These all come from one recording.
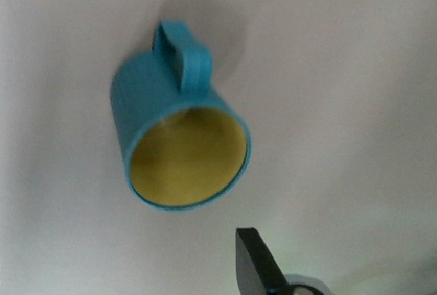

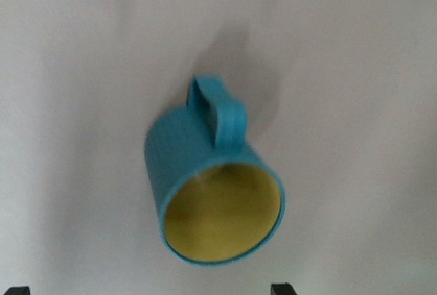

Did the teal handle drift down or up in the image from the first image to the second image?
down
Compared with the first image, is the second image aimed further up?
yes
